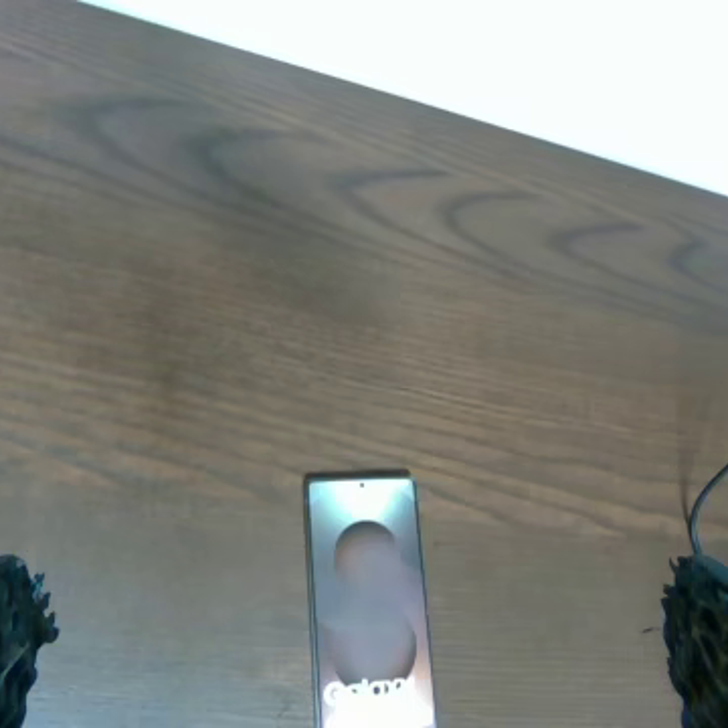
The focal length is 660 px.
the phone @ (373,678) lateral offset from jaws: right by 0.020 metres
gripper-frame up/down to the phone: down by 0.284 metres
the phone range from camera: 0.409 metres
